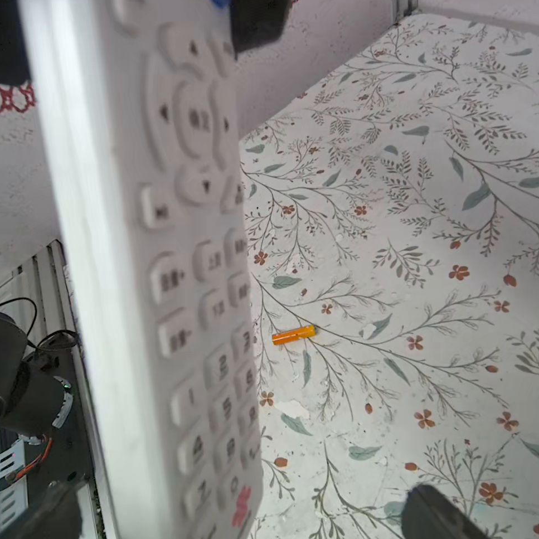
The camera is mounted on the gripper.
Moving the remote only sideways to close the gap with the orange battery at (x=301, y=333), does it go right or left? right
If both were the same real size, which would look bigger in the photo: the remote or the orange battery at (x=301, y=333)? the remote
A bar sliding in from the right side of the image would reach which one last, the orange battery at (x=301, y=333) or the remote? the remote
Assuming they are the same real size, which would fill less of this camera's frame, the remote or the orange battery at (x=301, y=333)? the orange battery
